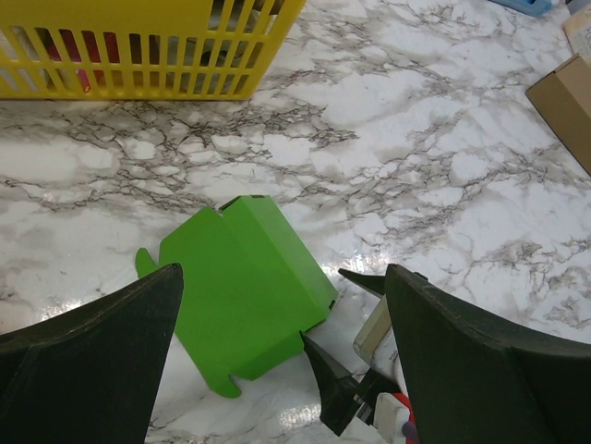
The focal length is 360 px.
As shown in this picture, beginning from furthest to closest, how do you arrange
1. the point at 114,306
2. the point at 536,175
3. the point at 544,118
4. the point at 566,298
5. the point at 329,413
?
the point at 544,118 > the point at 536,175 > the point at 566,298 > the point at 329,413 > the point at 114,306

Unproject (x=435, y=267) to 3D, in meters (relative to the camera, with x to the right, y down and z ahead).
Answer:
(0.169, 0.051, 0.443)

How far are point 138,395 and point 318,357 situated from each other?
0.210 metres

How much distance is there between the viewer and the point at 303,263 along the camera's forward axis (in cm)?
34.1

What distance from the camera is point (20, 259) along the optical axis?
1.024 ft

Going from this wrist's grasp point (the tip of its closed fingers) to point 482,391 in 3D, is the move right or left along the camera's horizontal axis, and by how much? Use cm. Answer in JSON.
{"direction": "right", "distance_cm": 4.3}

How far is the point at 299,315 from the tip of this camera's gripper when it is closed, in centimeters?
17.0

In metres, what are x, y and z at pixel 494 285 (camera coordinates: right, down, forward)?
(0.254, 0.076, 0.463)

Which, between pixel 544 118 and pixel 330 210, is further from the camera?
pixel 544 118

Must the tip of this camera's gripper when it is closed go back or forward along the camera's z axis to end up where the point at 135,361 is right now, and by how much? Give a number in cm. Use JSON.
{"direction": "back", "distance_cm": 4.3}

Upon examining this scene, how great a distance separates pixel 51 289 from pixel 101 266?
43 mm

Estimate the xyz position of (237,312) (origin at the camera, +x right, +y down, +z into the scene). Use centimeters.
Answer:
(-5.3, 7.5, 31.8)

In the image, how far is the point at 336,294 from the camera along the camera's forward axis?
37.2 cm

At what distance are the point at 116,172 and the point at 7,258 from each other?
118 millimetres

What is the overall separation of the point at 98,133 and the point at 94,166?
37 mm

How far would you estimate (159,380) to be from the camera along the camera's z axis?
0.126 metres

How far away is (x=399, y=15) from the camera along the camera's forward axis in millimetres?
557

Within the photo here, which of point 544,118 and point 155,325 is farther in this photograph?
point 544,118

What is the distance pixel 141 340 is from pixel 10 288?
0.908 ft

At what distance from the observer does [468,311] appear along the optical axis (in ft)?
0.304

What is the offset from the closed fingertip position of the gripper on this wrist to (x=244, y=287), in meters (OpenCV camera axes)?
(-0.040, 0.034, 0.165)

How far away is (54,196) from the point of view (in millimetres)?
334

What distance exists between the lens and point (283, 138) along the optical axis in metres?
0.428

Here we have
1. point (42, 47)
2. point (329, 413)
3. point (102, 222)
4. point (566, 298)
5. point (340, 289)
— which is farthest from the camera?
point (566, 298)

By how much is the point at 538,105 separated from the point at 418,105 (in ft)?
0.789

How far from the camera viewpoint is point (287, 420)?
34.2cm

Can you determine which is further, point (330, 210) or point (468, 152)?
point (468, 152)
